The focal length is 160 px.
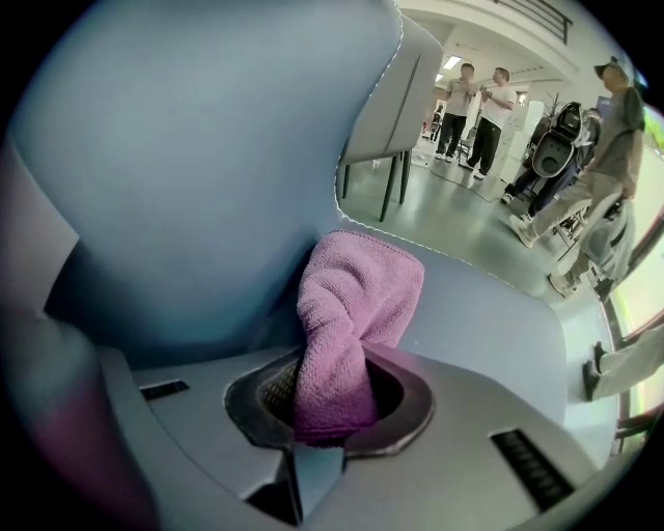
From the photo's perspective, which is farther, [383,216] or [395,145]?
[383,216]

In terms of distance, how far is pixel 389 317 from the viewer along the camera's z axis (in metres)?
0.10

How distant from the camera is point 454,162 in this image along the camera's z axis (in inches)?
73.37

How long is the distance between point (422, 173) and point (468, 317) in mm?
1812

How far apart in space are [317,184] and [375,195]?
3.529ft

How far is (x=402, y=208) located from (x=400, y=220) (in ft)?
0.45

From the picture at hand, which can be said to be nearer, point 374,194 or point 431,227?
point 431,227

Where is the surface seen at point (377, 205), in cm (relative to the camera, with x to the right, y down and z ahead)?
(27.5, -38.0, 98.0)

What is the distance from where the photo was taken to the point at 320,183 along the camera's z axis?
12.4cm

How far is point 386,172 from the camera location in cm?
135.6

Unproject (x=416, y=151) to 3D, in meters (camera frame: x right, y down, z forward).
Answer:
(1.246, -1.717, 1.939)

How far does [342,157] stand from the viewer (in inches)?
15.18

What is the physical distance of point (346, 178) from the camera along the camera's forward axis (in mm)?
907

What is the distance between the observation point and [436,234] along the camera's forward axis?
80.4 centimetres

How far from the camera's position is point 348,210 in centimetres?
94.9

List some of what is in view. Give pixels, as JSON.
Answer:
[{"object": "purple cloth", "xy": [351, 310]}]

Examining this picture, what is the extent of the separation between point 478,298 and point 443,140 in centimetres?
288.1

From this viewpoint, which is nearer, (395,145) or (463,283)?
(463,283)
